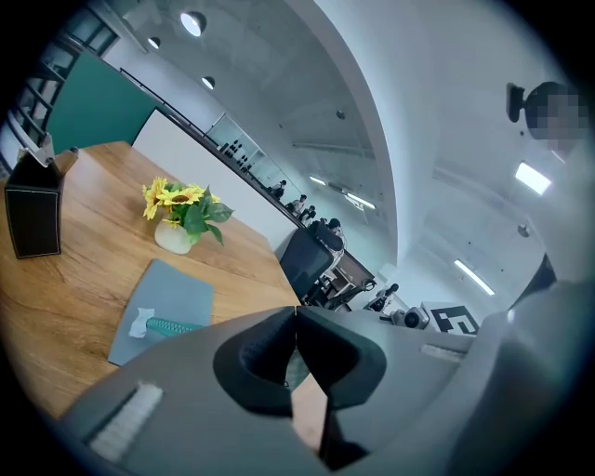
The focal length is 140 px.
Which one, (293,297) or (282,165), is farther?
(282,165)

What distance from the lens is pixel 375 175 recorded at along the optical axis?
3.29 m

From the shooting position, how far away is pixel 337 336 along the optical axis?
6.5cm

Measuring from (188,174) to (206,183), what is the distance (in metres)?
0.10

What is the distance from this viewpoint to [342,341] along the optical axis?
60 mm

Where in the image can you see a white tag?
[140,323]

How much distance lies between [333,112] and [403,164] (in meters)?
2.17

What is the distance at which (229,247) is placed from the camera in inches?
20.42

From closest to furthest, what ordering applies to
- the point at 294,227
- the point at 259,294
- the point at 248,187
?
the point at 259,294 < the point at 248,187 < the point at 294,227

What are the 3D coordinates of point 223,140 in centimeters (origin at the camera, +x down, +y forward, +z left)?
(-362.3, 432.8, 278.6)

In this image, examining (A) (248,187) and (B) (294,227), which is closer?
(A) (248,187)

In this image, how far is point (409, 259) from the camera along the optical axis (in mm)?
3506

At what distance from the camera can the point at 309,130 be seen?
3.69 metres

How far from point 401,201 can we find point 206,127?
6.20 metres

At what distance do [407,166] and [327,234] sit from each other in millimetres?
1624

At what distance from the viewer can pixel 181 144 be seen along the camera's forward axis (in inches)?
18.33

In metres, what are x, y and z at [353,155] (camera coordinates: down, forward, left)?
(-2.182, 3.321, -1.513)

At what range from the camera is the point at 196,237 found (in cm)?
29.3
